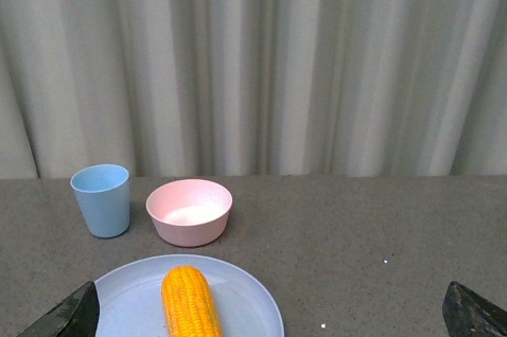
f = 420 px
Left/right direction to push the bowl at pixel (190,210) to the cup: left.
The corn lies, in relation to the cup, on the right side of it in the image.
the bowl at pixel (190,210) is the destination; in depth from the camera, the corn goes farther
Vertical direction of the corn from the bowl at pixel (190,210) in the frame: down
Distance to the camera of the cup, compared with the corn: farther.
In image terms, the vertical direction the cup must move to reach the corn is down.
